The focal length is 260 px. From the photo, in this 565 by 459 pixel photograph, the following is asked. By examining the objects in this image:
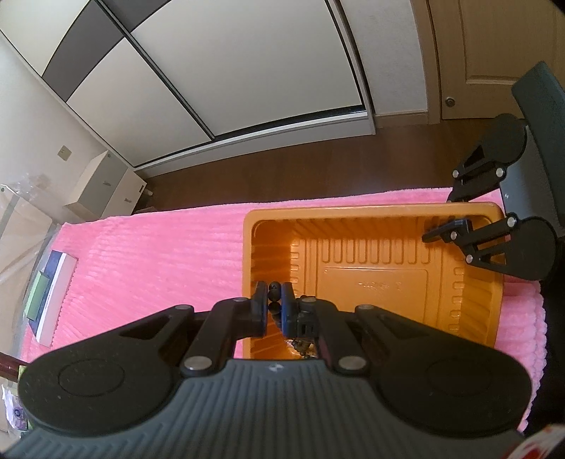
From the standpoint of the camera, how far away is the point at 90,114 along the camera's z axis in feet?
4.438

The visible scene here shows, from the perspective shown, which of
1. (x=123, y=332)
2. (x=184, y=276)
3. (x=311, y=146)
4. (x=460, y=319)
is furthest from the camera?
(x=311, y=146)

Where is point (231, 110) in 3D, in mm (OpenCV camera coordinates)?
(-228, -580, 1267)

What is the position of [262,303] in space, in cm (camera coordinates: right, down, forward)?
(-0.6, 3.5, 10.9)

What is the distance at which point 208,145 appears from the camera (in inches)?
58.10

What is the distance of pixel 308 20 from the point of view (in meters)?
0.775

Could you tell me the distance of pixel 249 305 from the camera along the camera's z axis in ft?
0.346

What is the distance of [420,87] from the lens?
2.974ft

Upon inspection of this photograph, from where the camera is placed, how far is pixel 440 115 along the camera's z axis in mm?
992

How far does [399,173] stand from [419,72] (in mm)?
456

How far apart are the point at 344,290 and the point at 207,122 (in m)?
1.328

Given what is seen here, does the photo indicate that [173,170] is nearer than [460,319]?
No

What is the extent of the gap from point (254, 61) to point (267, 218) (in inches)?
39.36

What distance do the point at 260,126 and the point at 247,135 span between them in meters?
0.089

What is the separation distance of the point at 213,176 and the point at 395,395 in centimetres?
153.1

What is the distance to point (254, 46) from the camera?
0.917 m

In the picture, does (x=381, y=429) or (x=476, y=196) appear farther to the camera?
(x=476, y=196)

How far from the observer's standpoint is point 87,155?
4.988 ft

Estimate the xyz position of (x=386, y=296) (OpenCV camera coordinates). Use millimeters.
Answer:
(123, 82, 267)

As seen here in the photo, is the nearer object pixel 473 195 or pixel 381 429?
pixel 381 429

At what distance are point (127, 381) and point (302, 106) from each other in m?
1.285

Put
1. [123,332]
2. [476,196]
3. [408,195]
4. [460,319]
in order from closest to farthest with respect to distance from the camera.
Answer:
[123,332], [476,196], [460,319], [408,195]

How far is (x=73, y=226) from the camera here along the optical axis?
0.907 meters
